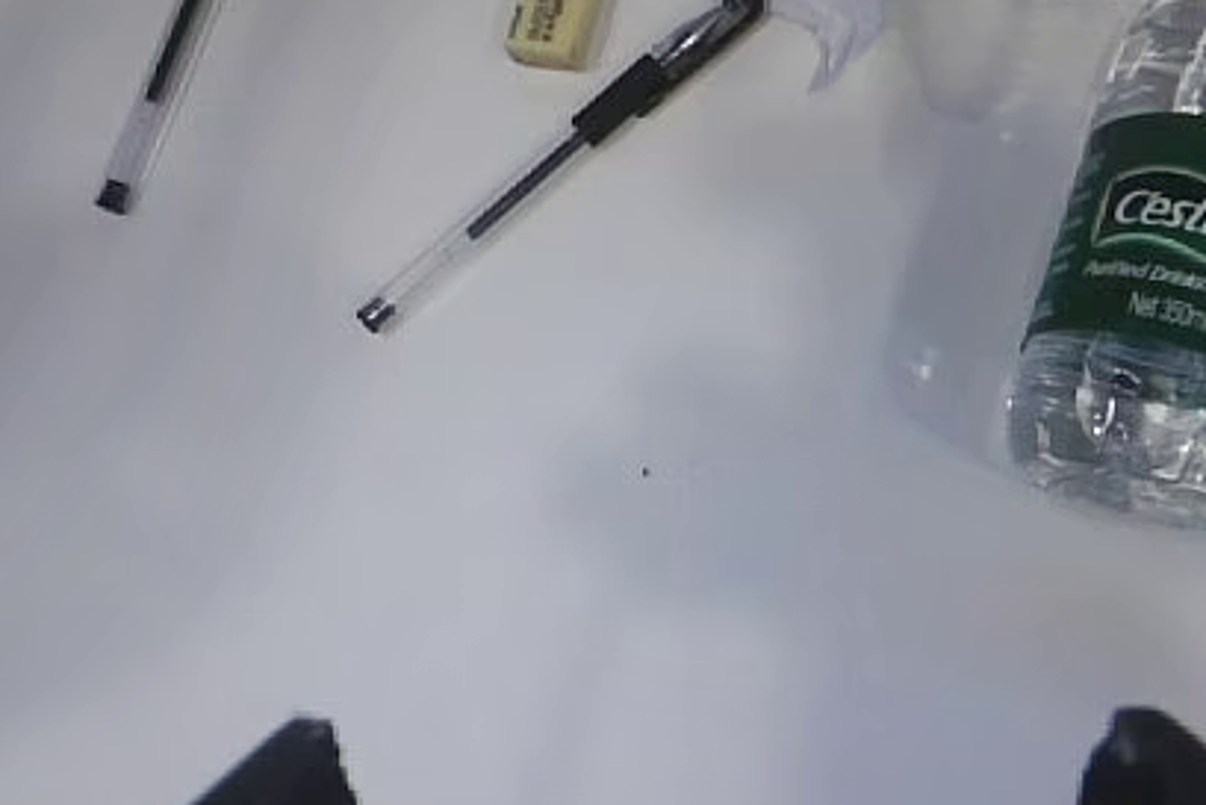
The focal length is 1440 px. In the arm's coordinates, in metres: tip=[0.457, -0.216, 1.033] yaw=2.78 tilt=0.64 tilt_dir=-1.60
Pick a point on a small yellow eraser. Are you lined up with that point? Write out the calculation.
Small yellow eraser: at (555, 19)
Where the gripper would land if lowered vertically: (927, 723)
Error right in the picture ≈ -0.100 m
Error up in the picture ≈ 0.200 m
Picture right, in the arm's axes = (cos(yaw), sin(yaw)) = (cos(2.78), sin(2.78)) = (-0.935, 0.354)
Picture up, in the arm's axes = (-sin(yaw), cos(yaw)) = (-0.354, -0.935)
Move = error right × picture right + error up × picture up = -0.100 × (-0.935, 0.354) + 0.200 × (-0.354, -0.935) = (0.023, -0.222) m
New position = tip + move = (0.457, -0.216) + (0.023, -0.222) = (0.480, -0.438) m
Length of the move = √(0.023² + (-0.222)²) = 0.223 m
Lined up (within 0.02 m)? 0.223 ≥ 0.02, so no
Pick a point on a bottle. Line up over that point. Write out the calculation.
Bottle: at (1172, 316)
Where the gripper would land if lowered vertically: (927, 723)
Error right in the picture ≈ 0.059 m
Error up in the picture ≈ 0.085 m
Picture right, in the arm's axes = (cos(yaw), sin(yaw)) = (cos(2.78), sin(2.78)) = (-0.935, 0.354)
Picture up, in the arm's axes = (-sin(yaw), cos(yaw)) = (-0.354, -0.935)
Move = error right × picture right + error up × picture up = 0.059 × (-0.935, 0.354) + 0.085 × (-0.354, -0.935) = (-0.085, -0.059) m
New position = tip + move = (0.457, -0.216) + (-0.085, -0.059) = (0.372, -0.275) m
Length of the move = √((-0.085)² + (-0.059)²) = 0.103 m
Lined up before moving (within 0.02 m)? 0.103 ≥ 0.02, so no
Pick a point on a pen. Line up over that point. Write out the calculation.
Pen: at (738, 7)
Where the gripper would land if lowered vertically: (927, 723)
Error right in the picture ≈ -0.047 m
Error up in the picture ≈ 0.200 m
Picture right, in the arm's axes = (cos(yaw), sin(yaw)) = (cos(2.78), sin(2.78)) = (-0.935, 0.354)
Picture up, in the arm's axes = (-sin(yaw), cos(yaw)) = (-0.354, -0.935)
Move = error right × picture right + error up × picture up = -0.047 × (-0.935, 0.354) + 0.200 × (-0.354, -0.935) = (-0.027, -0.204) m
New position = tip + move = (0.457, -0.216) + (-0.027, -0.204) = (0.430, -0.420) m
Length of the move = √((-0.027)² + (-0.204)²) = 0.206 m
Lined up before moving (within 0.02 m)? 0.206 ≥ 0.02, so no
